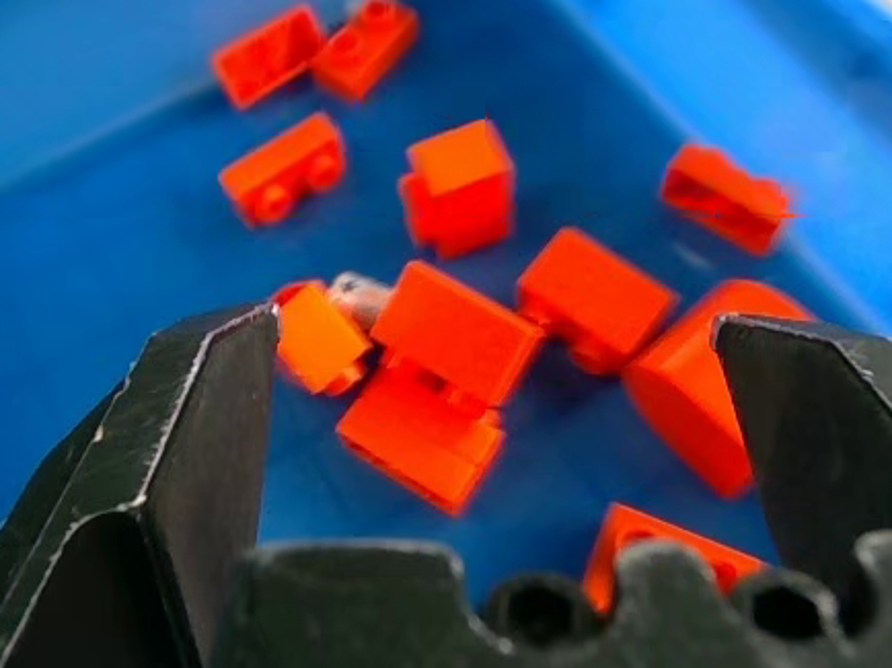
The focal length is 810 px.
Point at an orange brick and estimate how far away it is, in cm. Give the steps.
Position in the image: (578, 290)
Edge pixels: (535, 261), (643, 342)
Size in the image = √((643 − 535)² + (342 − 261)²) = 135 px
True size ≈ 3.1 cm
Depth = focal length × true size ÷ size in the image = 810 × 3.1 ÷ 135 = 18.6 cm
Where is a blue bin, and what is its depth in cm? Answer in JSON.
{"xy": [15, 130], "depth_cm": 22.2}
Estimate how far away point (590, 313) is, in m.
0.181
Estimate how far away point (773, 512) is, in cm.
9.1
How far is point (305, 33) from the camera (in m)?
0.237
